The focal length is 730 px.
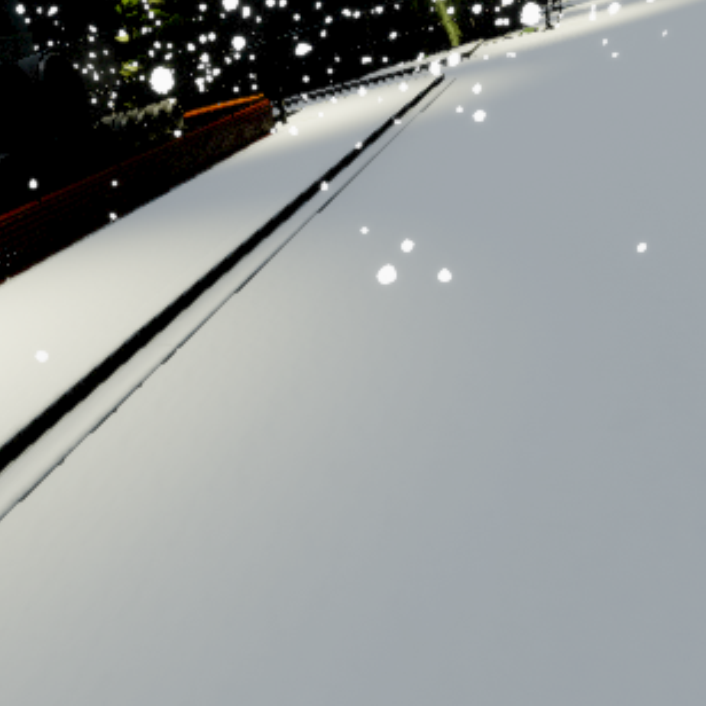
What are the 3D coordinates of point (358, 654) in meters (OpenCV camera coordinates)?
(0.03, 1.34, 3.13)

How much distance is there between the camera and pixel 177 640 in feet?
11.0

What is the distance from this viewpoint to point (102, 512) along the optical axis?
4643mm

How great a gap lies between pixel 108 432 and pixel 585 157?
339 inches

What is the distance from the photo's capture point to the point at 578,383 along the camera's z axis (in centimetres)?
521

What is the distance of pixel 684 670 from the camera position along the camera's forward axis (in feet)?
9.38

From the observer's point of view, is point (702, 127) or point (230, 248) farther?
point (702, 127)

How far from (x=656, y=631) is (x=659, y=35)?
25.5 m

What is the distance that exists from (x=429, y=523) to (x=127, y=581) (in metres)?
1.71

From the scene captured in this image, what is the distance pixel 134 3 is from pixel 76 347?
1681 inches

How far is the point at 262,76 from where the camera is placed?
45149mm

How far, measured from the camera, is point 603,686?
9.26 ft

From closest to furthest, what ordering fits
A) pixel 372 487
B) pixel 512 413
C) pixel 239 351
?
pixel 372 487 → pixel 512 413 → pixel 239 351

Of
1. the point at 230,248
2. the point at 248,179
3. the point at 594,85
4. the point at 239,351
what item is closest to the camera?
the point at 239,351

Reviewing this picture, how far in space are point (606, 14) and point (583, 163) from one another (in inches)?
1263

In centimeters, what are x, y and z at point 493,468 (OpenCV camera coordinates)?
(78, 69, 439)

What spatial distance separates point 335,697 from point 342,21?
43346mm

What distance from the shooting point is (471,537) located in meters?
3.80

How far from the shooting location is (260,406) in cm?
581

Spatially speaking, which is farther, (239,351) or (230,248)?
(230,248)

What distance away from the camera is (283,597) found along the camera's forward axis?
3554 millimetres

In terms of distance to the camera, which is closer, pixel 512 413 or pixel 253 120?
pixel 512 413

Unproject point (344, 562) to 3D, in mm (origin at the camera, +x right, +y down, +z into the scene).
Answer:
(-47, 1103, 3758)
